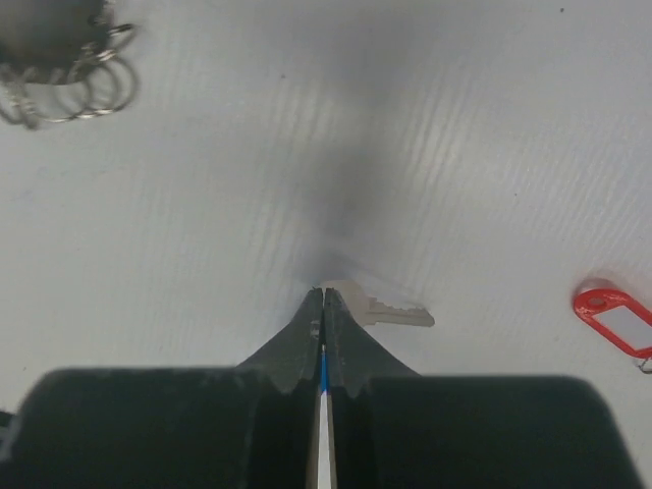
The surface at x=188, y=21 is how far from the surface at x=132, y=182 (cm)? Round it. 7 cm
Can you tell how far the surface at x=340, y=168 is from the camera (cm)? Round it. 16 cm
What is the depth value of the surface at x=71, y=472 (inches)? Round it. 1 in
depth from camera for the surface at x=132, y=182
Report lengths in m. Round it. 0.17 m
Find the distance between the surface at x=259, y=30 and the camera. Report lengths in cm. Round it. 14 cm
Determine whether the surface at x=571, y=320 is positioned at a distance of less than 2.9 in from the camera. No
